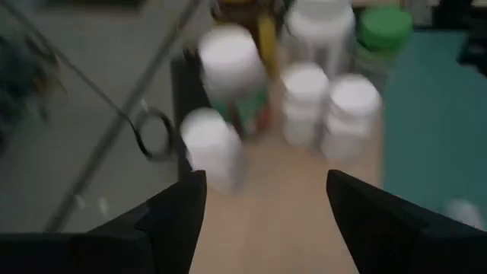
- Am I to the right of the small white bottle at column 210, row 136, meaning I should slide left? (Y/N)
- Y
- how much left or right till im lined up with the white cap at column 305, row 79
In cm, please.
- Right: 4.3 cm
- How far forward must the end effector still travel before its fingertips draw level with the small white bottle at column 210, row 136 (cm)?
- Around 9.6 cm
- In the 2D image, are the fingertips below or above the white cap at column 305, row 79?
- Below
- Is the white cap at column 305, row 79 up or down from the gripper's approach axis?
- Up
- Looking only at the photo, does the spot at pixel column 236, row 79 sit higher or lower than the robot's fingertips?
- Higher
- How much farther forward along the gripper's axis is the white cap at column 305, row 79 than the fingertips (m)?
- Around 0.129 m
